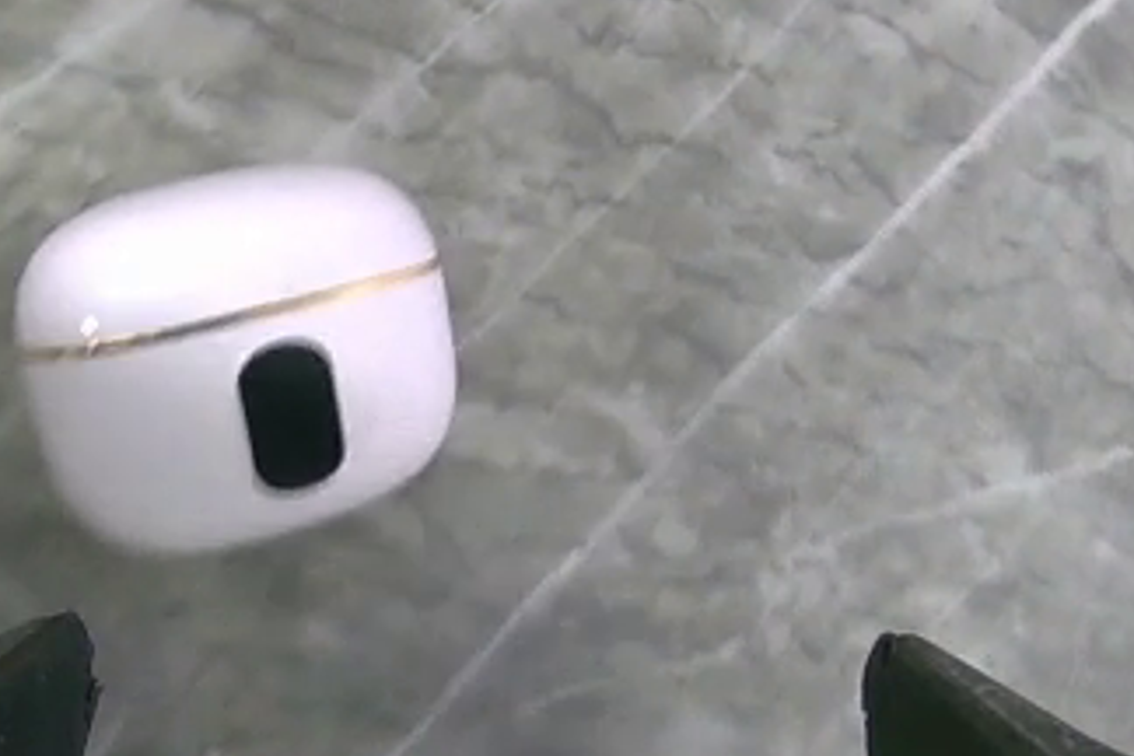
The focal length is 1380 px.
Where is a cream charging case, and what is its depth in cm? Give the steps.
Location: (232, 337)
Endpoints: (28, 399), (446, 315)
Apparent size = √((446 − 28)² + (399 − 315)²) = 426 px
Actual size ≈ 5.1 cm
Distance = focal length × actual size ÷ apparent size = 1380 × 5.1 ÷ 426 = 16.5 cm
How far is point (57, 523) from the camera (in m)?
0.177
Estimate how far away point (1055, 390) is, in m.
0.272
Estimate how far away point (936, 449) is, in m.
0.258
